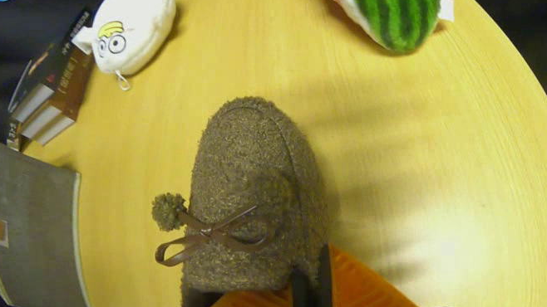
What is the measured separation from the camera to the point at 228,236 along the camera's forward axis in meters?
0.115

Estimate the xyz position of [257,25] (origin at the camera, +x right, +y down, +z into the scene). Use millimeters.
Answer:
(-28, -200, 336)

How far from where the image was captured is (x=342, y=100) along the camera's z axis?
0.251m

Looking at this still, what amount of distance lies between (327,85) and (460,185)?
0.553 ft

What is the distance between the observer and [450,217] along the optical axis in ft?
0.593

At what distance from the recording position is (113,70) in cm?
36.2

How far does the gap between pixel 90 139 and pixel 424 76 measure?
498mm

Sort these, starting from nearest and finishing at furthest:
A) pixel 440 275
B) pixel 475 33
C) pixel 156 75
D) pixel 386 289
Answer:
pixel 386 289 < pixel 440 275 < pixel 475 33 < pixel 156 75

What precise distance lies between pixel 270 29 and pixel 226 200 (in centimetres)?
28.9

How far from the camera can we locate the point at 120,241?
29.3 centimetres

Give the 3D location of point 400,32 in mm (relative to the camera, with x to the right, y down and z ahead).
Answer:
(118, -133, 216)

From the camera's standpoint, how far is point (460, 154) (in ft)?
0.636

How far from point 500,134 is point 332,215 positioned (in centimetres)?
17.6

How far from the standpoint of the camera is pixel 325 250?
0.427 feet

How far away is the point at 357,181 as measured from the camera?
22.1 cm

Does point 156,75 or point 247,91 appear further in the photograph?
point 156,75
